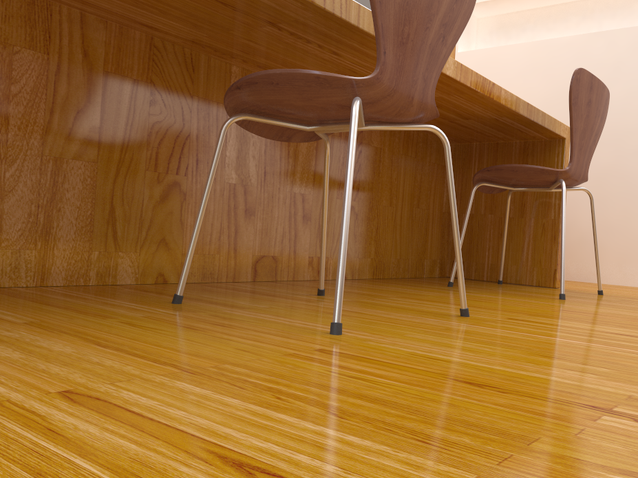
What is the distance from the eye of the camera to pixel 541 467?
1.26 feet

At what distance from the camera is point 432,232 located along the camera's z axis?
2.41 m

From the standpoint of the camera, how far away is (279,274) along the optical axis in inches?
68.6

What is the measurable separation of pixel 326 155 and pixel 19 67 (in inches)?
24.4

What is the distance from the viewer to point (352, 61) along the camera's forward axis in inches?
57.3

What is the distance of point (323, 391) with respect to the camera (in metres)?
0.54

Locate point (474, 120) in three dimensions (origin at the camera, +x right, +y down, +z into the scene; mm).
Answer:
(522, -397, 2036)

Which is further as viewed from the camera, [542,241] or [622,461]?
[542,241]

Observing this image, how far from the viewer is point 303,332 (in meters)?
0.86

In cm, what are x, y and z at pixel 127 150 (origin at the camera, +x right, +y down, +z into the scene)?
(-42, -19, 134)

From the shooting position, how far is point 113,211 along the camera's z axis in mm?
1325

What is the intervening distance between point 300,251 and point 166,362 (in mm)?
1199

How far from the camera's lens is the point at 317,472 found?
1.16ft

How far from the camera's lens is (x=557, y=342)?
0.91m

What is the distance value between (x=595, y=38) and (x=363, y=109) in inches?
93.9

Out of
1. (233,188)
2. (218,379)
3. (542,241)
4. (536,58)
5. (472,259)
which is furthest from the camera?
(536,58)

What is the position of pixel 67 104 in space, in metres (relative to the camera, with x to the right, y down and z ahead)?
(-0.50, -0.27, 1.23)

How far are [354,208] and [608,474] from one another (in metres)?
1.64

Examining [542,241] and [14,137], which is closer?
[14,137]

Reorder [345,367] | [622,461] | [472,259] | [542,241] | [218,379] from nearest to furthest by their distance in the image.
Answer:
[622,461] → [218,379] → [345,367] → [542,241] → [472,259]

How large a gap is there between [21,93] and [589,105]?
1.56 metres

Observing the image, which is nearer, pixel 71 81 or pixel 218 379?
pixel 218 379

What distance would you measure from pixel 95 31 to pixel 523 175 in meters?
1.27
